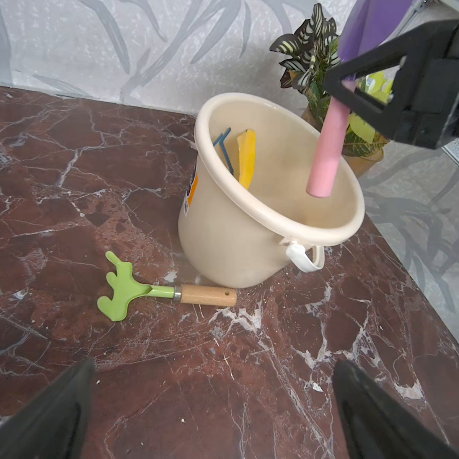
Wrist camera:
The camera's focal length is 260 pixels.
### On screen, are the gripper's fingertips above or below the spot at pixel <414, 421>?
Above.

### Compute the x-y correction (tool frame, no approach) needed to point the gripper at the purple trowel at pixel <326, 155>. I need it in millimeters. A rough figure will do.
114 millimetres right, 34 millimetres up.

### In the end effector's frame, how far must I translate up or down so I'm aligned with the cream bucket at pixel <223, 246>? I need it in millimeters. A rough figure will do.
66 millimetres down.

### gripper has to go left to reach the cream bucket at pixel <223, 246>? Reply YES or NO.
NO.

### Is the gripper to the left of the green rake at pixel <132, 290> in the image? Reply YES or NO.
NO.

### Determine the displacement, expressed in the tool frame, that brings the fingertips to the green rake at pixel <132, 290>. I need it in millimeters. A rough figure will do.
98 millimetres left, 121 millimetres down, 191 millimetres forward.

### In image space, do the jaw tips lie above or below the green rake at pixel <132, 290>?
Below.

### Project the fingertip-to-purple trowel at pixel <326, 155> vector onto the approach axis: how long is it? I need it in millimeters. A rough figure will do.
Around 194 millimetres.

